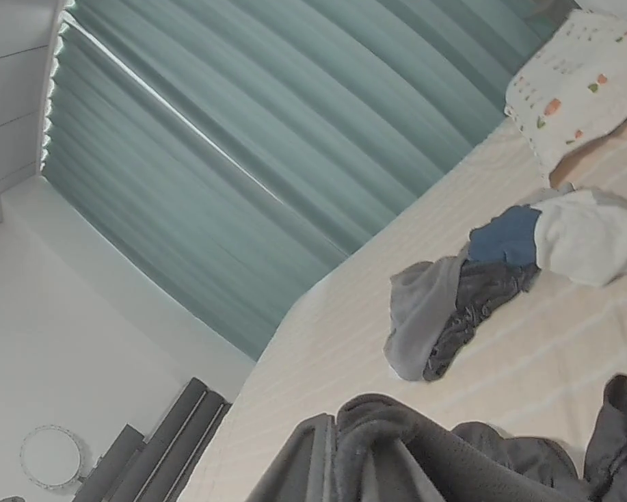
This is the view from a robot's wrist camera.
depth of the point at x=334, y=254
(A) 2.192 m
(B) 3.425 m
(A) 2.192 m
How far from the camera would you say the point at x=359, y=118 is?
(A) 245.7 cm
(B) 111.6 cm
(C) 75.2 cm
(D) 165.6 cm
(D) 165.6 cm
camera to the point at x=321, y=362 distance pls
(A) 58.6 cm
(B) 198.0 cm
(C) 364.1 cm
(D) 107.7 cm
(D) 107.7 cm
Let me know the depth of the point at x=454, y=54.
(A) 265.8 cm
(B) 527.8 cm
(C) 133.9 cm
(C) 133.9 cm
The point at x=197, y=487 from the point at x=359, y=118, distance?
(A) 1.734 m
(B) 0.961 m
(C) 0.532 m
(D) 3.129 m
(A) 1.734 m
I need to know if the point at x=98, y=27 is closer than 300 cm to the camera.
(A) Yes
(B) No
(A) Yes
